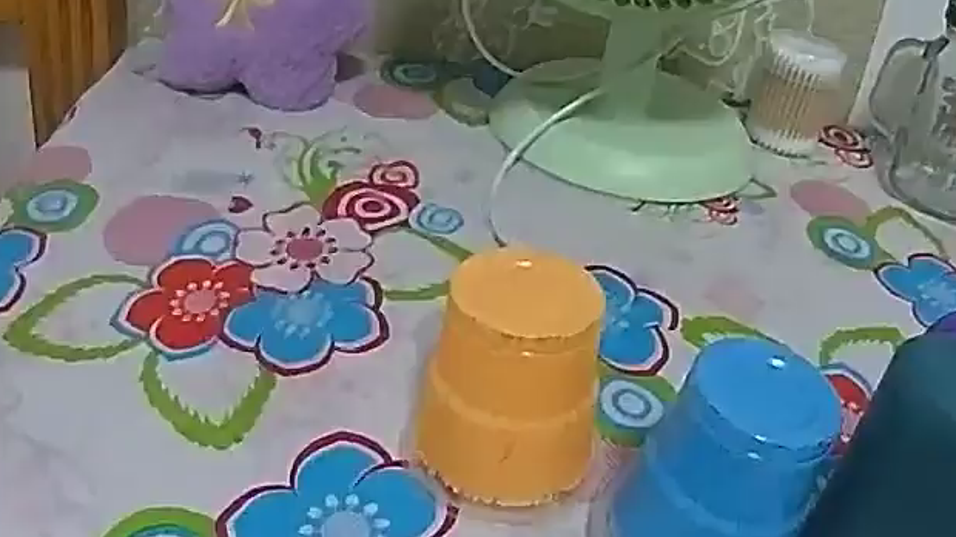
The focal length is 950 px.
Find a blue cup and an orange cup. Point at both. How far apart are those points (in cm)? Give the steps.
Blue cup: pixel (700, 523), depth ≈ 30.3 cm
Orange cup: pixel (503, 426), depth ≈ 32.4 cm
Difference across the image ≈ 7.2 cm
Depth difference = 32.4 − 30.3 = 2.1 cm
Total distance = √(difference across the image² + depth difference²) = √(7.2² + 2.1²) = 7.5 cm
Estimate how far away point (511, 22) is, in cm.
67.4
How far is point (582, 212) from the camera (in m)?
0.54
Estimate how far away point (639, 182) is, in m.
0.56
